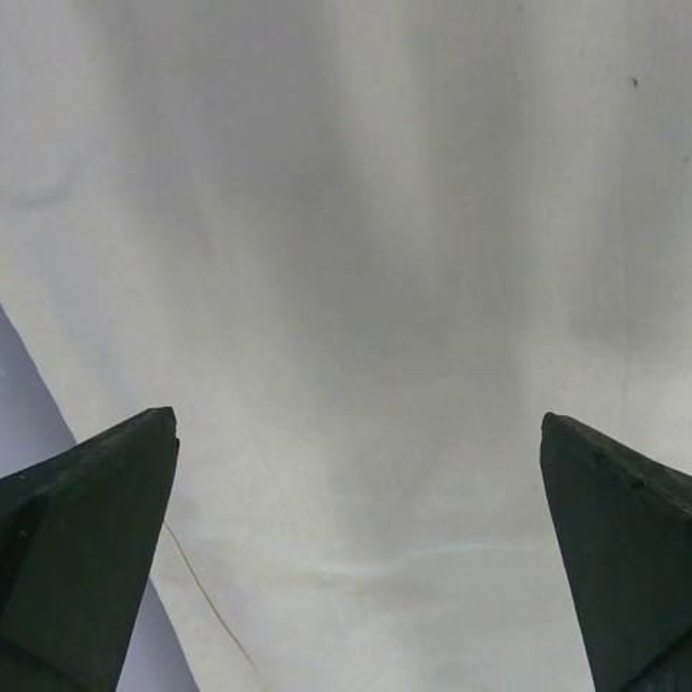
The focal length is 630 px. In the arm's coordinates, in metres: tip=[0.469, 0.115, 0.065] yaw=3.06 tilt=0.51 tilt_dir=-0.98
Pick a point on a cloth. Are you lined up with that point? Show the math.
Cloth: at (378, 227)
Going straight down, the gripper lands at: (406, 346)
Error right in the picture ≈ -0.008 m
Error up in the picture ≈ 0.036 m
Picture right, in the arm's axes = (cos(yaw), sin(yaw)) = (cos(3.06), sin(3.06)) = (-0.997, 0.082)
Picture up, in the arm's axes = (-sin(yaw), cos(yaw)) = (-0.082, -0.997)
Move = error right × picture right + error up × picture up = -0.008 × (-0.997, 0.082) + 0.036 × (-0.082, -0.997) = (0.005, -0.037) m
Target = tip + move = (0.469, 0.115) + (0.005, -0.037) = (0.474, 0.078) m
Distance to move = √(0.005² + (-0.037)²) = 0.037 m
Lined up (within 0.02 m)? 0.037 ≥ 0.02, so no
